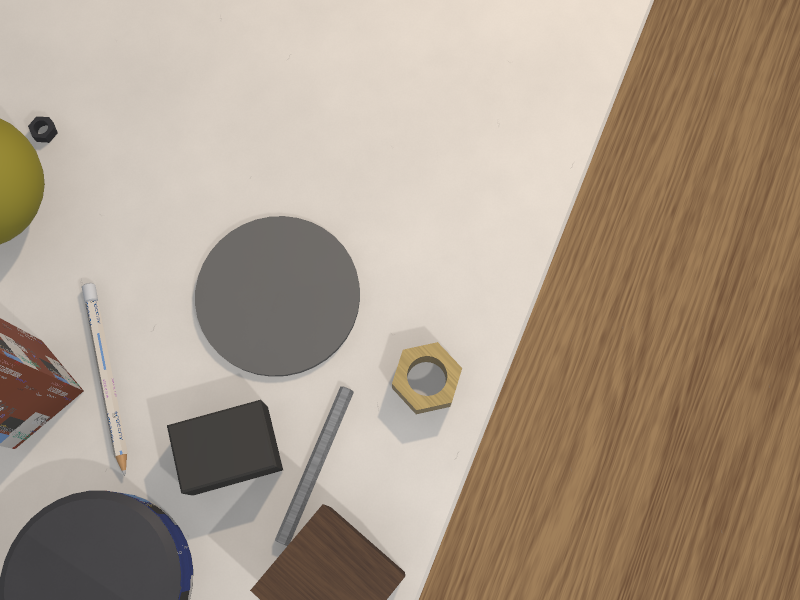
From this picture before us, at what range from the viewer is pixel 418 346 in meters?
0.464

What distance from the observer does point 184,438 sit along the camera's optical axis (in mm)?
441

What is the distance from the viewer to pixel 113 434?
1.519 ft

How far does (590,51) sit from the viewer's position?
0.525 meters

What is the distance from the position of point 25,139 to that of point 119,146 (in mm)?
56

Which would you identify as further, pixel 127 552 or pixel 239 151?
pixel 239 151

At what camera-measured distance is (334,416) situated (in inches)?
18.31

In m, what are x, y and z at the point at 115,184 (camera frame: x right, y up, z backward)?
(-0.160, 0.065, -0.505)

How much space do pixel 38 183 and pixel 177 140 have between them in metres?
0.082

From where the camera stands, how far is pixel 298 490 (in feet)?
1.497

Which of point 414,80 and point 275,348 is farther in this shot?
point 414,80

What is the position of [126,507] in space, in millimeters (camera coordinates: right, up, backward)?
(-130, -98, -426)

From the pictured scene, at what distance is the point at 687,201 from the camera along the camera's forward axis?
127.9 cm

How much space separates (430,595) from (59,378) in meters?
0.805

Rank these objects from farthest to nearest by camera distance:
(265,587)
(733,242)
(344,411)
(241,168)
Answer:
(733,242)
(241,168)
(344,411)
(265,587)

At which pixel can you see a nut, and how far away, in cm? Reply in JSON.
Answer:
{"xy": [38, 125], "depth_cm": 51.1}

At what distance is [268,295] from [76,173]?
133mm

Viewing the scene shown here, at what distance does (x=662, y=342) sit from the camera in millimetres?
1227
